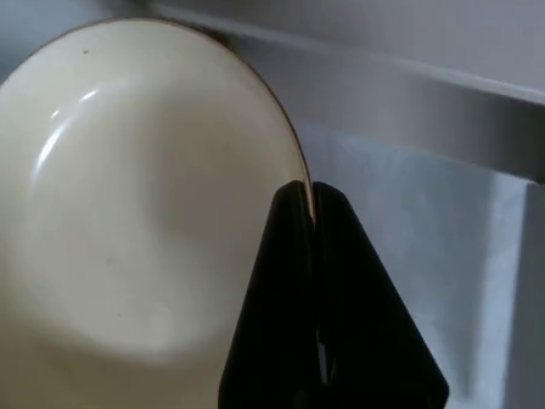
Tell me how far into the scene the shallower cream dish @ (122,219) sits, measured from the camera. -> 18.6 centimeters
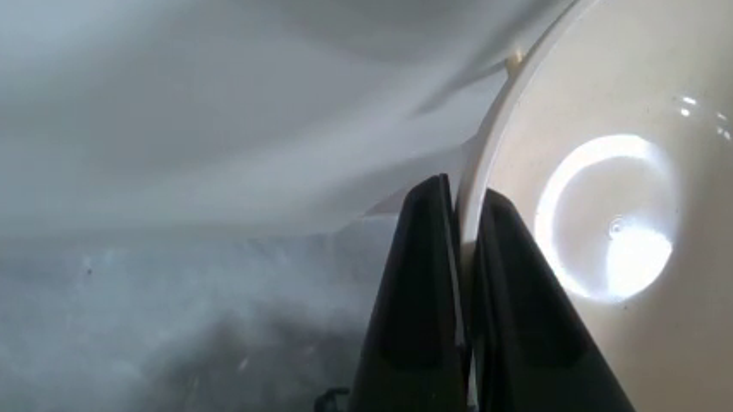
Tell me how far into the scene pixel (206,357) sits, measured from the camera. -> 75.6 centimeters
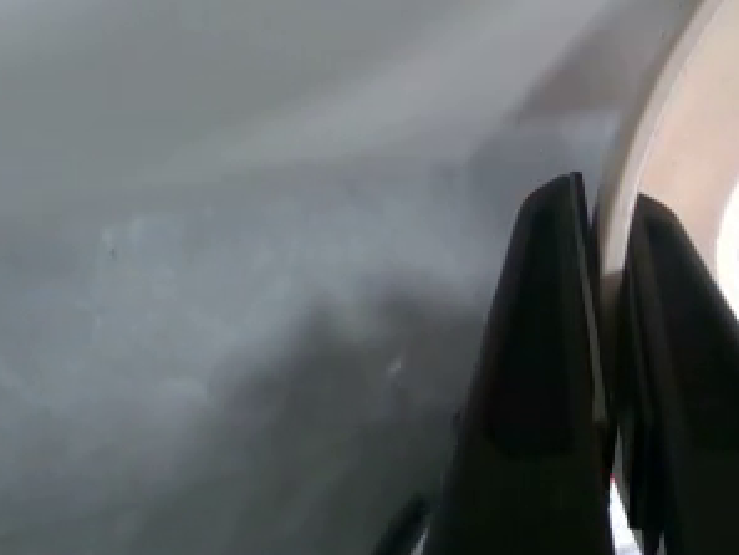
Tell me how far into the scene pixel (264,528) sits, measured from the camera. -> 75.5 centimeters
